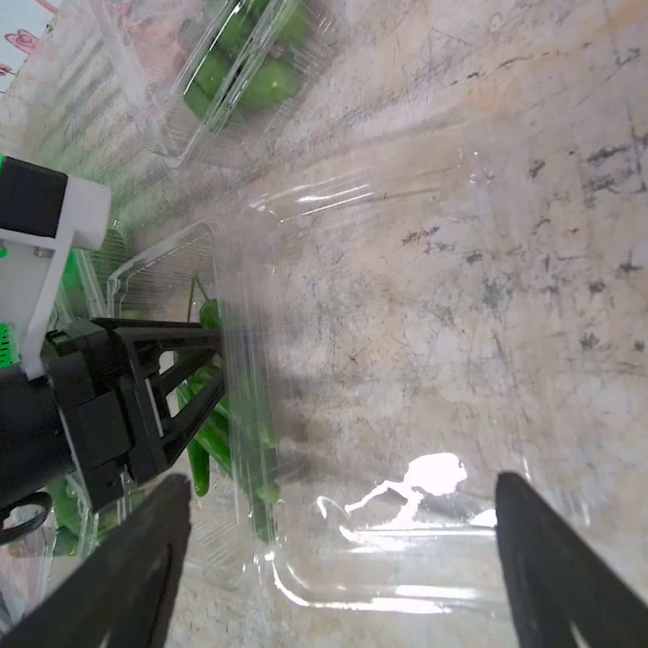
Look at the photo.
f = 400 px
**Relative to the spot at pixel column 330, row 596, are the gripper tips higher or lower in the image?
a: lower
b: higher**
b: higher

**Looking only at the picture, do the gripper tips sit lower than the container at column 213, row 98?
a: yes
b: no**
a: yes

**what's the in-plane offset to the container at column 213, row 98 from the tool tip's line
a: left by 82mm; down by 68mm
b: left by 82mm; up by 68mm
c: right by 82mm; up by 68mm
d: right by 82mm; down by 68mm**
b: left by 82mm; up by 68mm

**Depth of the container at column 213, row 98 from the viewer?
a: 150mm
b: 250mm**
b: 250mm

